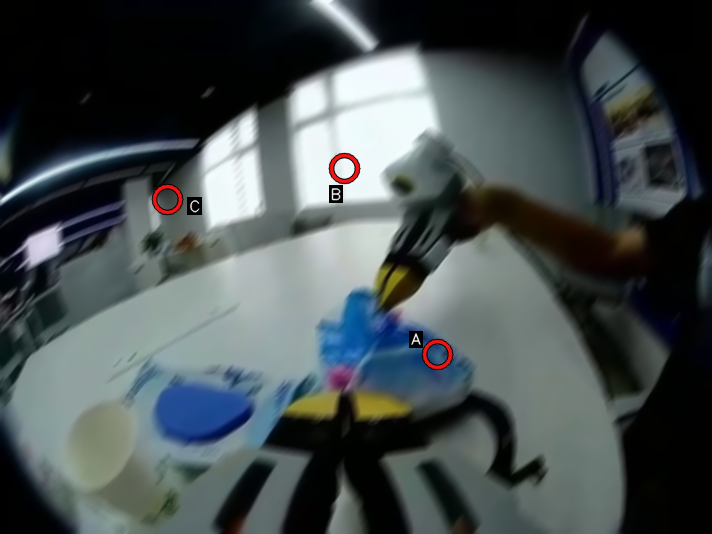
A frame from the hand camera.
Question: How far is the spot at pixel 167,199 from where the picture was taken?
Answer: About 4.57 meters from the camera.

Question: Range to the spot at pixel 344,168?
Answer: The spot at pixel 344,168 sits about 2.37 meters away.

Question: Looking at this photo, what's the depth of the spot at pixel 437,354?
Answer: Roughly 0.13 meters from the viewpoint.

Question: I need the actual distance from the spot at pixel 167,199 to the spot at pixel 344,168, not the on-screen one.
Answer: roughly 5.43 meters

